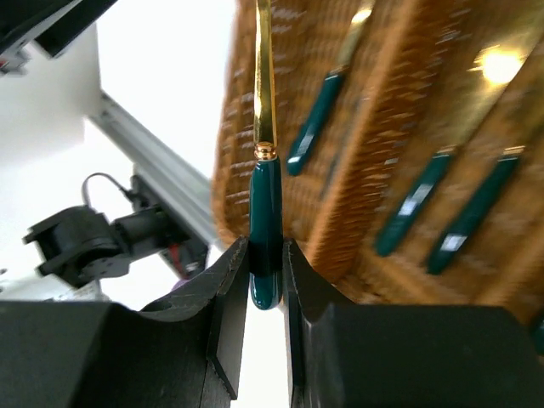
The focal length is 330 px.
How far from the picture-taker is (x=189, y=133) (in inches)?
14.94

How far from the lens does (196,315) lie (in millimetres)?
61

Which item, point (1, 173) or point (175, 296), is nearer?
point (175, 296)

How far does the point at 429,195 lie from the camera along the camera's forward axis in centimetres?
19.3

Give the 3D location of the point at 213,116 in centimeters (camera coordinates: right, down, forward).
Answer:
(-6.7, -8.7, 34.0)

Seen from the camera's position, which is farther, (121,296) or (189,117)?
(121,296)

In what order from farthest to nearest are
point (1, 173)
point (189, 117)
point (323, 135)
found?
1. point (1, 173)
2. point (189, 117)
3. point (323, 135)

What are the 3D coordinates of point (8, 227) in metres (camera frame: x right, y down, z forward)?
(-0.506, 0.048, 0.617)

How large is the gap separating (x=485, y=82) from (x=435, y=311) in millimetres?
170

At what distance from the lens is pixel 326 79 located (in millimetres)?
219

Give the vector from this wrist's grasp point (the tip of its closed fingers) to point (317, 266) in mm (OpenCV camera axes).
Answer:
(30, 23, 66)

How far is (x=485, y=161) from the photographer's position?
0.171 m

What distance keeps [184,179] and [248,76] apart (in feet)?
0.758

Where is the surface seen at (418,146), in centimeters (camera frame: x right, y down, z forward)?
(8.1, -3.2, 19.3)

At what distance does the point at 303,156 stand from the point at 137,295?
0.542 metres

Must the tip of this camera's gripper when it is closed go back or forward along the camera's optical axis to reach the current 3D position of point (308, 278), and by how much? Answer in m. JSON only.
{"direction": "back", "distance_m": 0.055}

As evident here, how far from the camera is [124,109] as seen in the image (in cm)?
49.2

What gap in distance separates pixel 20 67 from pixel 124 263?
0.259 metres

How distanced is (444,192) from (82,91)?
61.5 cm

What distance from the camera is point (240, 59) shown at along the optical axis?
8.23 inches

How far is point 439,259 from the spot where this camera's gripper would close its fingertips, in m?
0.113

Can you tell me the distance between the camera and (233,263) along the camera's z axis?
0.107 meters

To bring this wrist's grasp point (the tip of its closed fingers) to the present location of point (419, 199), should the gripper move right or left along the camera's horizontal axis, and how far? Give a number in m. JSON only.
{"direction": "right", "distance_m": 0.088}

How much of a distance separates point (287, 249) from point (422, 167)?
4.49 inches

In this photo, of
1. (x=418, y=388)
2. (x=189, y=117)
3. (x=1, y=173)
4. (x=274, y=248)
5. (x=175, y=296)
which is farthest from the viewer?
(x=1, y=173)

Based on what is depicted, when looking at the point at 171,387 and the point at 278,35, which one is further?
the point at 278,35

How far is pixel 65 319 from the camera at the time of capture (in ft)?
0.108
